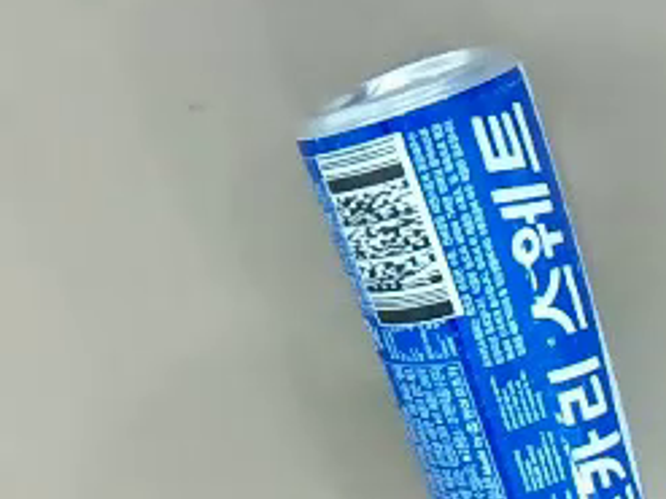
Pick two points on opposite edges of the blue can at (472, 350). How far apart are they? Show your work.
True size ≈ 4.6 cm
Edges: (390, 378), (594, 310)
Size in the image = √((594 - 390)² + (378 - 310)²) = 215 px
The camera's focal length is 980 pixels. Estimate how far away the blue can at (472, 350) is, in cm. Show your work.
Depth = focal length · true size / size in the image = 980 · 4.6 / 215 = 21.0 cm
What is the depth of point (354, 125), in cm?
18.5
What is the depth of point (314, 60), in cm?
22.2
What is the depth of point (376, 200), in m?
0.19
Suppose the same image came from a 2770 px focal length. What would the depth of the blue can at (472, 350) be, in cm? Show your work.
Depth = focal length · true size / size in the image = 2770 · 4.6 / 215 = 59.3 cm
